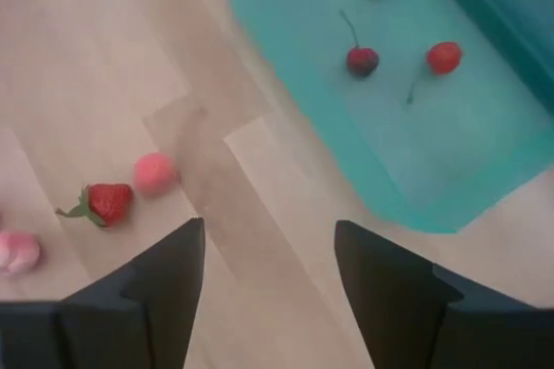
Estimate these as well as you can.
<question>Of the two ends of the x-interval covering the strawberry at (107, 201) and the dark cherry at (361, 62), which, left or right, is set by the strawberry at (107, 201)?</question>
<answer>left</answer>
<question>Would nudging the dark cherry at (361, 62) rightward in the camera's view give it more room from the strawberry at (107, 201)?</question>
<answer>yes</answer>
